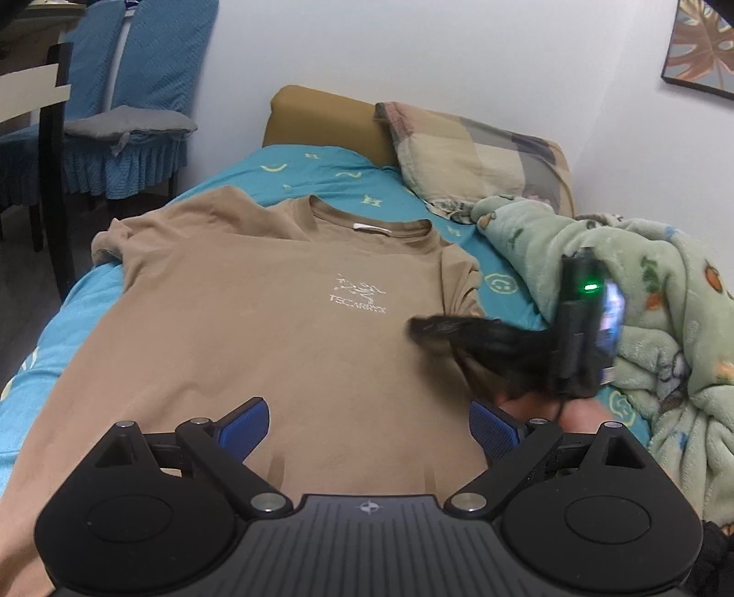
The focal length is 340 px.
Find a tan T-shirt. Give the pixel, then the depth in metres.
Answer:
[275,349], 0.281 metres

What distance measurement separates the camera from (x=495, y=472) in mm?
69

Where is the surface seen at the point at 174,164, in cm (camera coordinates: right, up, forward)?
(-66.5, 51.1, 93.0)

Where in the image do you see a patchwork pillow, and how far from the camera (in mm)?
(482, 152), 846 mm

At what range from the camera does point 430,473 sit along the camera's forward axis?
232 millimetres

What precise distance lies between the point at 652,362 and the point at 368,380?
43.7 cm

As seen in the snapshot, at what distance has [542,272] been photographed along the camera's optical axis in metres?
0.528

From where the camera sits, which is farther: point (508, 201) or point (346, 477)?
point (508, 201)

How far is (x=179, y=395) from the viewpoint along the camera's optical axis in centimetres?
21.3

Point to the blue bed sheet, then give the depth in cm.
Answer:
[317, 168], 71.7 cm

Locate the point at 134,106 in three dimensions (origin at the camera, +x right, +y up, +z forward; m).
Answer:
(-0.846, 0.746, 0.817)

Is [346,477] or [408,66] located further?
[408,66]

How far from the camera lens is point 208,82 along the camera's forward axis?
876mm

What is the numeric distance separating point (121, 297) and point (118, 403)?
11.6 cm

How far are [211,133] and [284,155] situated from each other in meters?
0.509

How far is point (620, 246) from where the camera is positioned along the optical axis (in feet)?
1.409

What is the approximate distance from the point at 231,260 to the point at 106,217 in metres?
1.117

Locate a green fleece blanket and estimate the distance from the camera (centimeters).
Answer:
[642, 285], 38.8 centimeters

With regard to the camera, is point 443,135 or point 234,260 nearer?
point 234,260

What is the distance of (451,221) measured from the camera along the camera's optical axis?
0.757 metres

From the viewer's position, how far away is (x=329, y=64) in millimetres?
870
